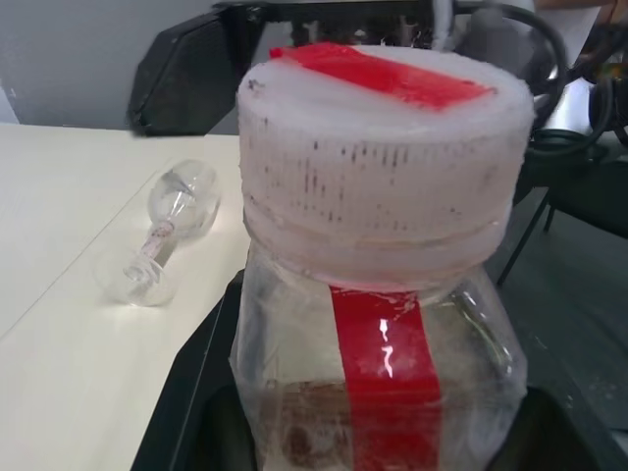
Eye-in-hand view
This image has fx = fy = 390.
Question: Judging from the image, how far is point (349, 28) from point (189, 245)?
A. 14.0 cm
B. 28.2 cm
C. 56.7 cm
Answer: B

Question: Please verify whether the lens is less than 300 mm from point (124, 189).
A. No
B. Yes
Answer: A

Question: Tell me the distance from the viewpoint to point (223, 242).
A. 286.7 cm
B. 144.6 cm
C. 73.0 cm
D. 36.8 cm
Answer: D

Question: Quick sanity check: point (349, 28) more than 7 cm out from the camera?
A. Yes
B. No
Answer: A

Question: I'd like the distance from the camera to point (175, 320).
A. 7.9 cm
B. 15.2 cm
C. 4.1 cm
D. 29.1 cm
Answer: D

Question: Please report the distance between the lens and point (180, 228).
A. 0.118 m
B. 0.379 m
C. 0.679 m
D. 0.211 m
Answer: B

